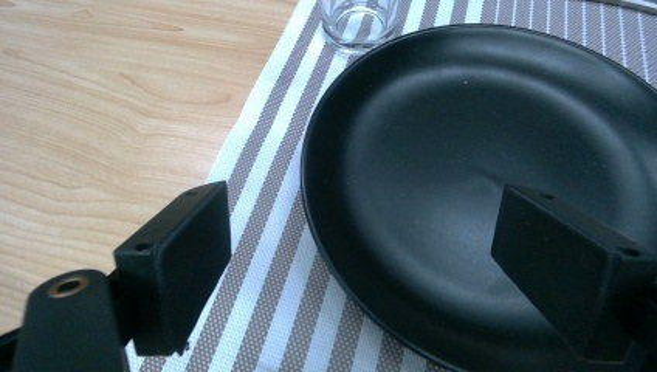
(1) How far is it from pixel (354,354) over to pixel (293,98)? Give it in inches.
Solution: 6.6
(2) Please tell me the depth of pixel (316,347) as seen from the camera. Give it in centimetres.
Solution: 16.9
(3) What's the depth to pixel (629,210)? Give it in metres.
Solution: 0.182
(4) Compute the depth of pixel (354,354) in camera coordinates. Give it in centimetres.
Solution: 16.7
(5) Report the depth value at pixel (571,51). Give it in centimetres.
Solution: 21.3
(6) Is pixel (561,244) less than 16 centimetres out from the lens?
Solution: Yes.
